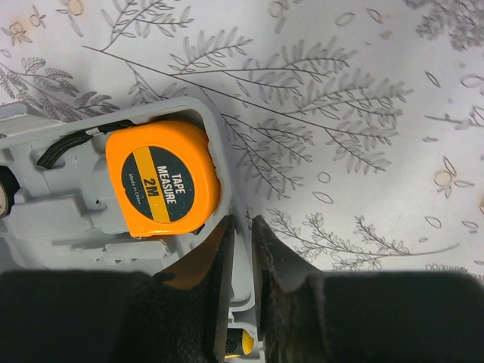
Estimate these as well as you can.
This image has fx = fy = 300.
### If x-coordinates increased from the right edge toward the left edge, would the tape measure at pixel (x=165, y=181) have a higher x-coordinate than the black tape roll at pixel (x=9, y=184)?
(A) yes
(B) no
(B)

### If this photo were rotated 90 degrees clockwise, would the tape measure end up above or below the black tape roll?
(A) below
(B) above
(A)

